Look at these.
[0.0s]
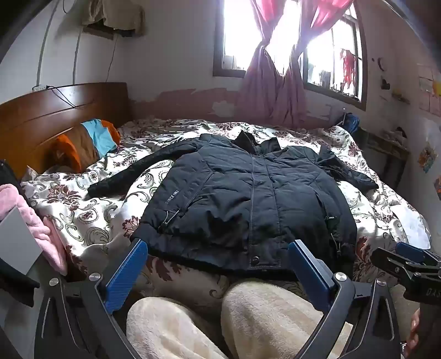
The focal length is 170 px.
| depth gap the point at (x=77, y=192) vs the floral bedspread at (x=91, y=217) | 10cm. |
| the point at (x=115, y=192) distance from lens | 52cm. |
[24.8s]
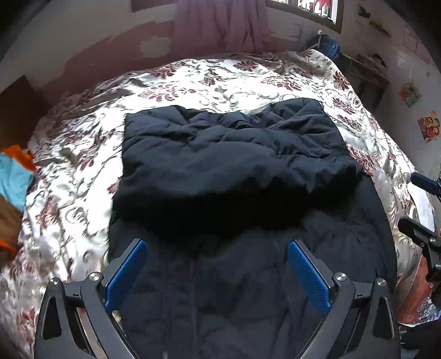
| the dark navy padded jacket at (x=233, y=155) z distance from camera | 24cm. |
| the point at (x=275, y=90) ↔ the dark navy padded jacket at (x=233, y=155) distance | 40cm. |
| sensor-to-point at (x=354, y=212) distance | 25cm. |
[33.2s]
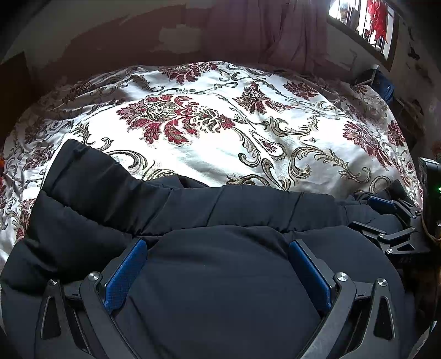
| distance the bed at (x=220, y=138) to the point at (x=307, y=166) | 14cm. |
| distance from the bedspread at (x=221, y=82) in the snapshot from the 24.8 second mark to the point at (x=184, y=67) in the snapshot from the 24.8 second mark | 26cm. |
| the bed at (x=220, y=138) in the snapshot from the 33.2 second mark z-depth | 22cm. |
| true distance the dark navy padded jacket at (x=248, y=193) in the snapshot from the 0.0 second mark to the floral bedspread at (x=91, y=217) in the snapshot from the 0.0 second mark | 45cm. |
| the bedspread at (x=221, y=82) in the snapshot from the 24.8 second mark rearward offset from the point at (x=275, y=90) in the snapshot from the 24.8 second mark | 10cm. |
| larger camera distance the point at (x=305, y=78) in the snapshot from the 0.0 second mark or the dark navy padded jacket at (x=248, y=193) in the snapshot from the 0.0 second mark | The point at (x=305, y=78) in the snapshot from the 0.0 second mark. |
